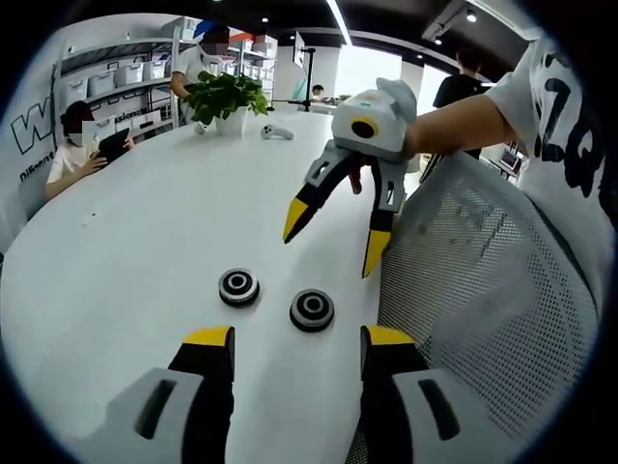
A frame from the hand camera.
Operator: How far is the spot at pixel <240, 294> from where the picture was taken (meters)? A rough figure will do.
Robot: 0.19 meters
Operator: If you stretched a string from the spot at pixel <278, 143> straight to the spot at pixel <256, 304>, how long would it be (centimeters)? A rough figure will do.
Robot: 61 centimeters
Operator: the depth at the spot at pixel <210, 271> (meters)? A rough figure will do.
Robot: 0.23 meters
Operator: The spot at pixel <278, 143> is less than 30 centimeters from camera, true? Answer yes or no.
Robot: No
